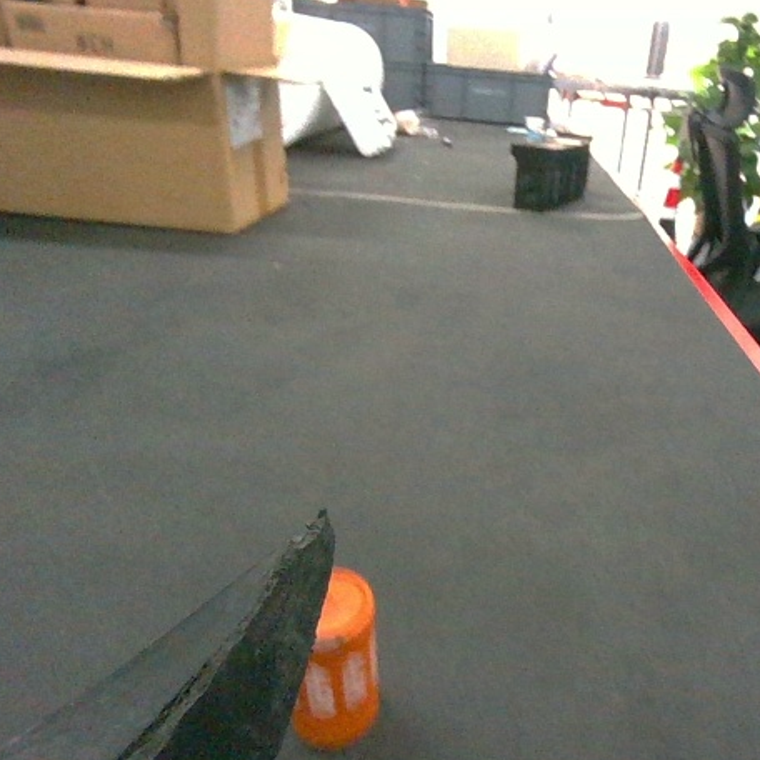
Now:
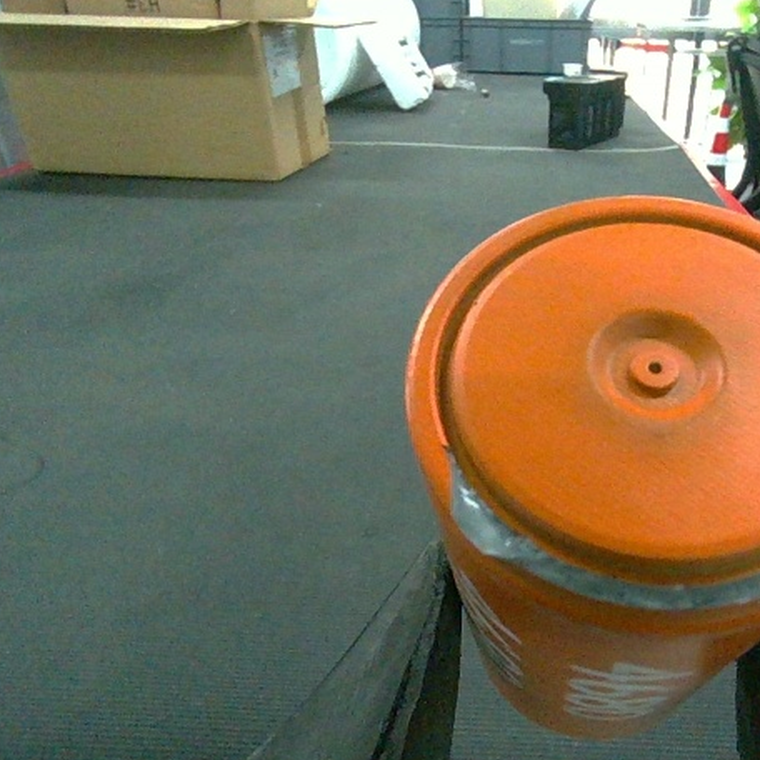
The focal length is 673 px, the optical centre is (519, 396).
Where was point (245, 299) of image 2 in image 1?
[194, 380]
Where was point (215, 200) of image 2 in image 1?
[164, 254]
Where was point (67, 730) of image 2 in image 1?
out of view
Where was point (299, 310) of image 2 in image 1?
[254, 397]
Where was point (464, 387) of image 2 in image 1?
moved
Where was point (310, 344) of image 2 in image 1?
[267, 440]
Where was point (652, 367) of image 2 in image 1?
moved
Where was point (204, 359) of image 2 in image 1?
[145, 457]
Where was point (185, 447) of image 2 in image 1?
[120, 580]
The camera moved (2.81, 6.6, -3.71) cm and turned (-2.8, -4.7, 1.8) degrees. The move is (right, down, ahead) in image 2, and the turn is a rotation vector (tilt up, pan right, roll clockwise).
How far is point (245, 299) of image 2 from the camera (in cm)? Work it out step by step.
Same point in image 1: (194, 380)
Lens distortion: small
Without the rotation = (194, 380) rotated by (2.8, 4.7, -1.8) degrees = (258, 357)
Disparity in y = 357 - 299 = 58 px
Pixels from centre = 357 - 396 = -39 px
Depth = (focal length × move down - pixels from centre × move ahead) / disparity = (673 × 6.6 - (-39) × (-3.71)) / 58 = (4441.8 - 144.69) / 58 = 4297.11 / 58 = 74.1 cm
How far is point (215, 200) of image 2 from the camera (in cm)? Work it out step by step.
Same point in image 1: (164, 254)
Lens distortion: small
Without the rotation = (164, 254) rotated by (2.8, 4.7, -1.8) degrees = (224, 236)
Disparity in y = 236 - 200 = 36 px
Pixels from centre = 236 - 396 = -160 px
Depth = (focal length × move down - pixels from centre × move ahead) / disparity = (673 × 6.6 - (-160) × (-3.71)) / 36 = (4441.8 - 593.6) / 36 = 3848.2 / 36 = 106.9 cm
